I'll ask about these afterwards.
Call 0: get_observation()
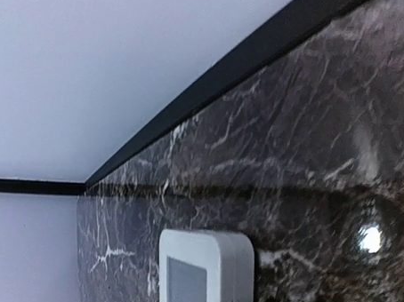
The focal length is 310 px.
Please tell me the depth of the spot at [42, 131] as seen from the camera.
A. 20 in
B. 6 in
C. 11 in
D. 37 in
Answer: C.
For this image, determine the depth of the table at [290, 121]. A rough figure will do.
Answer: 4 in
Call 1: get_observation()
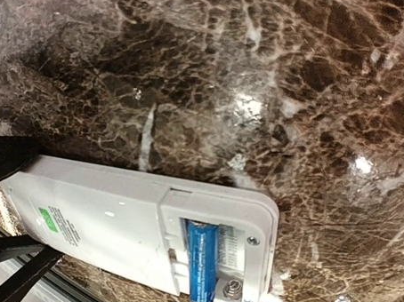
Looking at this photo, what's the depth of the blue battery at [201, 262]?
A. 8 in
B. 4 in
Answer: B.
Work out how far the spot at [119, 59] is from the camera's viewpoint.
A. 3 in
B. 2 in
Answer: A.
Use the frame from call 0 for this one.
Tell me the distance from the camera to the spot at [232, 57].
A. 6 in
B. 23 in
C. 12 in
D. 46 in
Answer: A.
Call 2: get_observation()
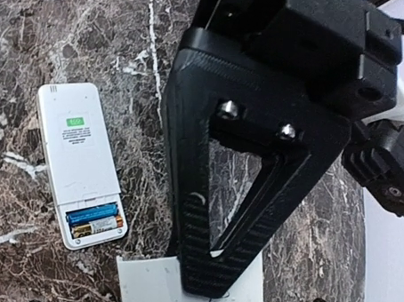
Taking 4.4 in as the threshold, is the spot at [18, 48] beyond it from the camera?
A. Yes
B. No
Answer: A.
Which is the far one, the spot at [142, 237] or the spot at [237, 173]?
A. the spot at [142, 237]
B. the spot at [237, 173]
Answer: B.
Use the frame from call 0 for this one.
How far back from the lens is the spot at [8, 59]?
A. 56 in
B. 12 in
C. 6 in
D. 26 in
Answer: C.
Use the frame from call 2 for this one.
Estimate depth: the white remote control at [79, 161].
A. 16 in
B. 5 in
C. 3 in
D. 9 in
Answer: D.
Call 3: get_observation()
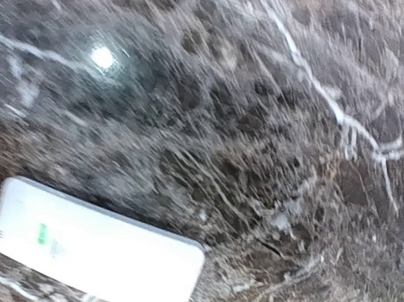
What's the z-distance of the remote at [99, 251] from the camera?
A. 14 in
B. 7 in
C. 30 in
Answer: B.
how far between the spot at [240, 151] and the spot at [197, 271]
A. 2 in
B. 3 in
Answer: B.
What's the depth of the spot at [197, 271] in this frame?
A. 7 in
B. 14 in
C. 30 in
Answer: A.
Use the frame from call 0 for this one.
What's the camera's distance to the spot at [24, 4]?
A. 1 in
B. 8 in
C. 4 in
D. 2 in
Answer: C.
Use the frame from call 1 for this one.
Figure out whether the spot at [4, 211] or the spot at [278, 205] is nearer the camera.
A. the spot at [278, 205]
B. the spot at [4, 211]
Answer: A.
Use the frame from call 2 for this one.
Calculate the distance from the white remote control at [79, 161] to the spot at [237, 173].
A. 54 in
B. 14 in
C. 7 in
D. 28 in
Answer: C.
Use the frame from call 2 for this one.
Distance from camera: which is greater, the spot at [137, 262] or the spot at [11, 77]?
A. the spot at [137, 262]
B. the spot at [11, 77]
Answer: B.
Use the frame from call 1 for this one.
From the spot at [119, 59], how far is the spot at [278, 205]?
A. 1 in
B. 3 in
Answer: B.
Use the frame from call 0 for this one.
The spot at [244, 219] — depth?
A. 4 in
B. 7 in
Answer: A.
